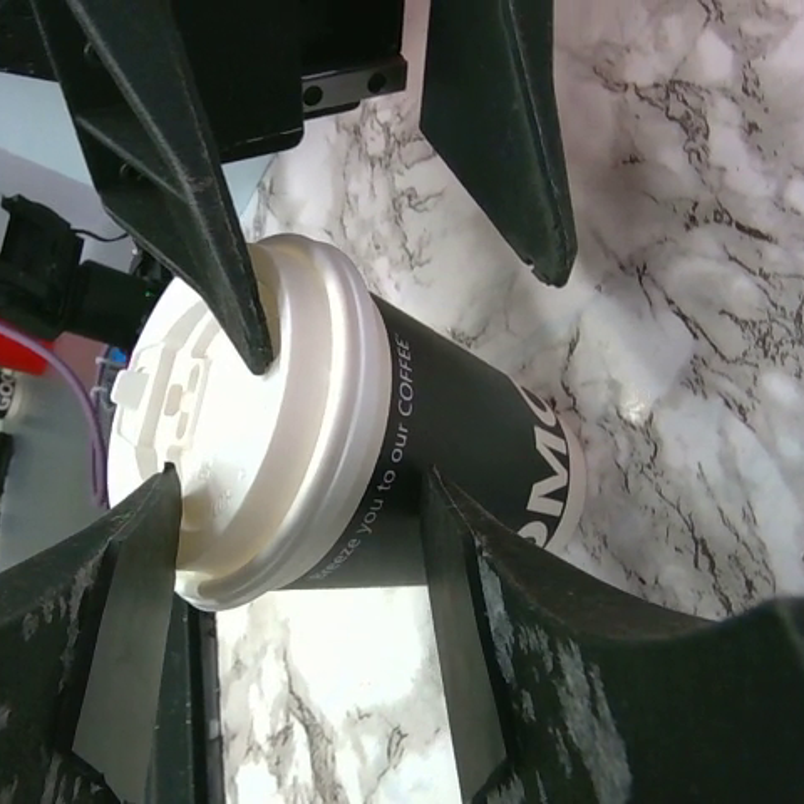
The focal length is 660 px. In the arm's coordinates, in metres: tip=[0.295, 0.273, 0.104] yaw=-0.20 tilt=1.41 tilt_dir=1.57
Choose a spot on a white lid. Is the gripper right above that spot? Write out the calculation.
White lid: at (272, 451)
Spot straight below the gripper: (304, 492)
Error right in the image ≈ 0.015 m, after correcting for the viewing angle (in raw pixels, the point is left of the landing spot)
Error up in the image ≈ 0.000 m
Image right, in the arm's axes = (cos(yaw), sin(yaw)) = (cos(-0.20), sin(-0.20)) = (0.980, -0.199)
Image up, in the arm's axes = (-sin(yaw), cos(yaw)) = (0.199, 0.980)
Move = error right × image right + error up × image up = 0.015 × (0.980, -0.199) + 0.000 × (0.199, 0.980) = (0.015, -0.003) m
New position = tip + move = (0.295, 0.273) + (0.015, -0.003) = (0.310, 0.270) m
Length of the move = √(0.015² + (-0.003)²) = 0.015 m
Lined up (within 0.02 m)? 0.015 < 0.02, so yes
